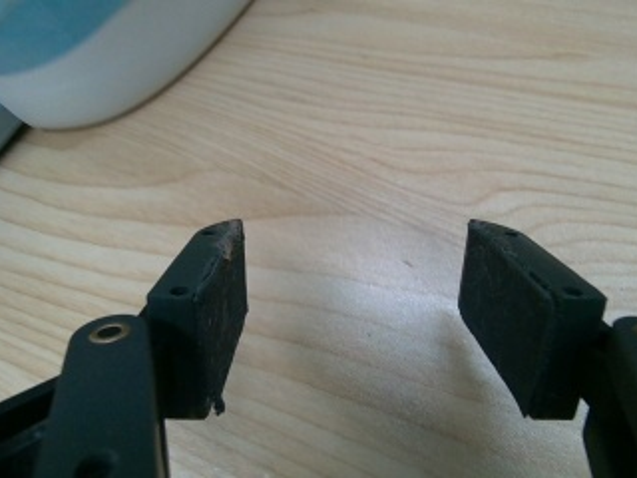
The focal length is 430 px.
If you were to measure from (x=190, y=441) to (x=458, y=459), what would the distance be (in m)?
0.067

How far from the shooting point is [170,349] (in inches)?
2.83

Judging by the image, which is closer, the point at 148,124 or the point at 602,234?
the point at 602,234

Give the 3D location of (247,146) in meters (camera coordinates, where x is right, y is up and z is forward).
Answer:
(-0.026, 0.034, 0.159)

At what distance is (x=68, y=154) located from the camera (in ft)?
0.555

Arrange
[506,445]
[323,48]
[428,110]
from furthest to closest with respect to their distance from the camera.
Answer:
[323,48] > [428,110] > [506,445]

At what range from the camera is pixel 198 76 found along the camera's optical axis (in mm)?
182

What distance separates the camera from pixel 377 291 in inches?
4.92

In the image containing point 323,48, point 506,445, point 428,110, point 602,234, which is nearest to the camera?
point 506,445

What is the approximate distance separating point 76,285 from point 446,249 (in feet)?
0.384

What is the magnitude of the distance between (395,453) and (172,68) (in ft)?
0.527

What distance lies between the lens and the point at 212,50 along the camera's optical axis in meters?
0.190

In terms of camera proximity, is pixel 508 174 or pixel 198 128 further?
pixel 198 128

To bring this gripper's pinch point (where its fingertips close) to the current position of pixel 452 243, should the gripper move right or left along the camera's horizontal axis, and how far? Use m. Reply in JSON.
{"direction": "right", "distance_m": 0.031}

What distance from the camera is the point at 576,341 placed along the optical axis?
0.226 feet

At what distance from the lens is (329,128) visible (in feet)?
0.520

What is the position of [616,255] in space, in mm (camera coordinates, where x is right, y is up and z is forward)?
(84, -5, 121)

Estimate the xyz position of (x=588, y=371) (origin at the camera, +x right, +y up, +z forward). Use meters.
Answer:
(0.044, -0.022, 0.070)

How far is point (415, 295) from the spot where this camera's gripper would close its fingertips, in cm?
2.3

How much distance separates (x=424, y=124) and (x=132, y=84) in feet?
0.367

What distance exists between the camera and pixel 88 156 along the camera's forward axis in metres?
0.167

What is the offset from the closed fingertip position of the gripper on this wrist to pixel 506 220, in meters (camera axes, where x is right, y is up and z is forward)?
(0.048, 0.012, 0.019)

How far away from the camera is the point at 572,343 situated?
6.9 cm

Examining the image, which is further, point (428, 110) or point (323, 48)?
point (323, 48)

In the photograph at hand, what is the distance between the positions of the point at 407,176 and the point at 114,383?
11.1 centimetres

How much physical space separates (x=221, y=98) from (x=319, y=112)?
4.1 centimetres

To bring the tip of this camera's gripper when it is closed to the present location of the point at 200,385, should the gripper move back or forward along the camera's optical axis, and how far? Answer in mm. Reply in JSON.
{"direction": "back", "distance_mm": 38}
